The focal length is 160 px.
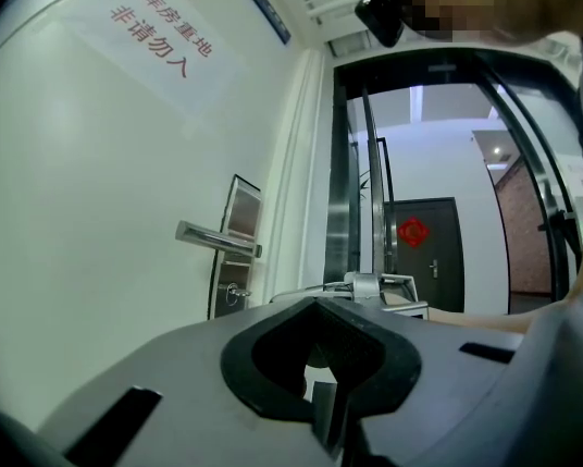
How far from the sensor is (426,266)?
2489 mm

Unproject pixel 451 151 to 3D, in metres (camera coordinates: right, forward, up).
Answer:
(3.689, 2.477, 1.848)

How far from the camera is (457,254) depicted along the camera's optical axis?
2208 millimetres

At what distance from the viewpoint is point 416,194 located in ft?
9.22

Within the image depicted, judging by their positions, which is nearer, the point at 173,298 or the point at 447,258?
the point at 173,298

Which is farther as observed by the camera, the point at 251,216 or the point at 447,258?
the point at 447,258

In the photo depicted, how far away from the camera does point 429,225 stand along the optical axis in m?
2.60

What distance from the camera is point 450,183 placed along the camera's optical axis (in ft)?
8.03

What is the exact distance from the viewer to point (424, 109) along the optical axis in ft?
8.15

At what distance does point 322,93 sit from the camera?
607 mm

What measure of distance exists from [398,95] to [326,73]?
11.440 ft

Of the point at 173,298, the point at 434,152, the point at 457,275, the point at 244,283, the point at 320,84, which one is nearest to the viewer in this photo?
the point at 173,298

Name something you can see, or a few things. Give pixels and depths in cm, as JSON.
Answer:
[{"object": "lock plate", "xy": [243, 210], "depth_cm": 29.7}, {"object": "red ornament", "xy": [414, 233], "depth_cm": 272.6}]

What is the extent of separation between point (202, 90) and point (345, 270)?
0.59 meters

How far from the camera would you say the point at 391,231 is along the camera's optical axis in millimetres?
1145

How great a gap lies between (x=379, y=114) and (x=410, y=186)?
2.00 m

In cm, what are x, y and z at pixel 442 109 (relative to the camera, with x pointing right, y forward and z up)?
(347.6, 225.6, 287.7)

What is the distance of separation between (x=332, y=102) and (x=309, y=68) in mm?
301
